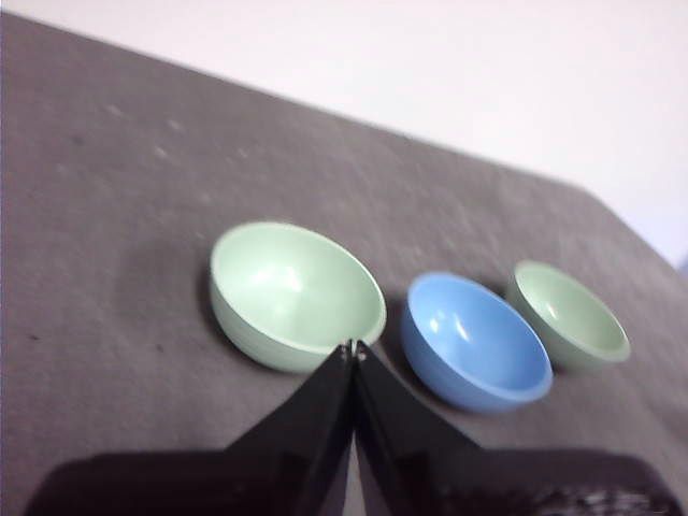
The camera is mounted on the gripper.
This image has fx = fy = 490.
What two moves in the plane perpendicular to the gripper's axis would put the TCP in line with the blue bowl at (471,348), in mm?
Right by 114 millimeters, down by 172 millimeters.

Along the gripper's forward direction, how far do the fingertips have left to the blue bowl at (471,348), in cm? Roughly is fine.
29 centimeters.

